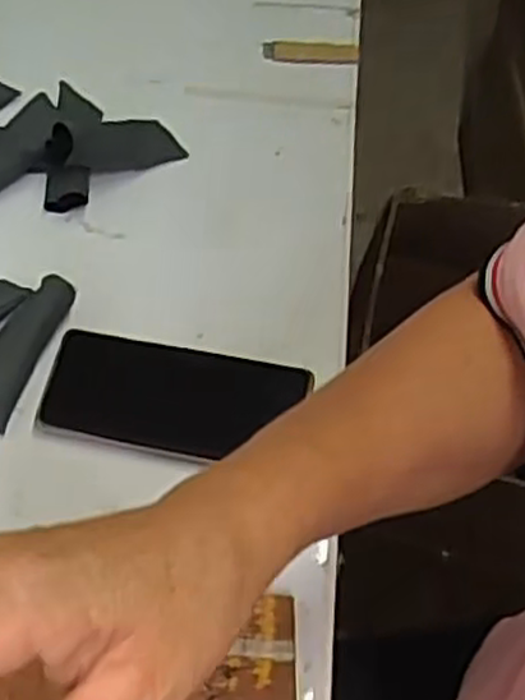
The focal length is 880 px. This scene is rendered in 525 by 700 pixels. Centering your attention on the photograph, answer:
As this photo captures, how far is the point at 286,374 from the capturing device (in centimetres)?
54.7

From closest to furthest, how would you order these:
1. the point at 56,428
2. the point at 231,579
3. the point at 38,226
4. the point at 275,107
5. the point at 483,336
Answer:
the point at 231,579
the point at 483,336
the point at 56,428
the point at 38,226
the point at 275,107

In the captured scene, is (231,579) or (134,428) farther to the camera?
(134,428)

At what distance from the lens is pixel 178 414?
52.8 centimetres

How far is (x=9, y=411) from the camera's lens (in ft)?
1.755

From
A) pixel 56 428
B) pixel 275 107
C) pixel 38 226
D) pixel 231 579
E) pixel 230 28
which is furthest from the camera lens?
pixel 230 28

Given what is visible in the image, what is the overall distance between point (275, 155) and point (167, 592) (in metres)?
0.500

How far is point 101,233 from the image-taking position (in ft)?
2.052

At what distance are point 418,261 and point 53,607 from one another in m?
0.907

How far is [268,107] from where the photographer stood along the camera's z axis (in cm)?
69.6

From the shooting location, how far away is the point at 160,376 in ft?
1.772

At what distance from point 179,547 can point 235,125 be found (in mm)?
503

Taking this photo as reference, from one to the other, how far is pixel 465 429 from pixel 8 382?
301 mm

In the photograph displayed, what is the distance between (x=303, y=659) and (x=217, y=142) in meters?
0.384

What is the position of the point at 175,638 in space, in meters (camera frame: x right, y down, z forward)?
(-0.022, 0.072, 0.218)

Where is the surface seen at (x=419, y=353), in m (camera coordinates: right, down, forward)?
(0.061, 0.002, 0.358)

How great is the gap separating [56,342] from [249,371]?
125 millimetres

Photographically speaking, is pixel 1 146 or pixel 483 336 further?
pixel 1 146

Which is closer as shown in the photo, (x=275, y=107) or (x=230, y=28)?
(x=275, y=107)

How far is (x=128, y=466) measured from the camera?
52.2 centimetres

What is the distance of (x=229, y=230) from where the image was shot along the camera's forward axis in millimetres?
645

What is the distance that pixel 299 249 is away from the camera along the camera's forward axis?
644 mm

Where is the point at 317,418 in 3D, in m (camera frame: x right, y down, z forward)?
(0.019, 0.025, 0.319)
